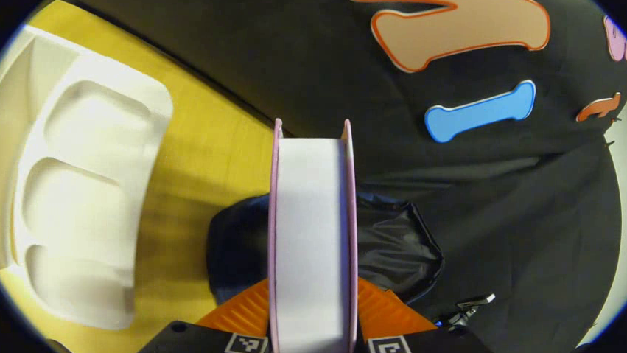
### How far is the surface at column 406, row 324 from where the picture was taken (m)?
0.077 metres from the camera.

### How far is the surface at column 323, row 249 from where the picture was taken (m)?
0.100 metres from the camera.

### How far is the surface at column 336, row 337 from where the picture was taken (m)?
0.083 metres from the camera.

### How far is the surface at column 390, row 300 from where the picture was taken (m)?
0.099 metres from the camera.

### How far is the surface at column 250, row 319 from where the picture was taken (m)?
0.083 metres from the camera.

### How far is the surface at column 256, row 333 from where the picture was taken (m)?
0.074 metres from the camera.

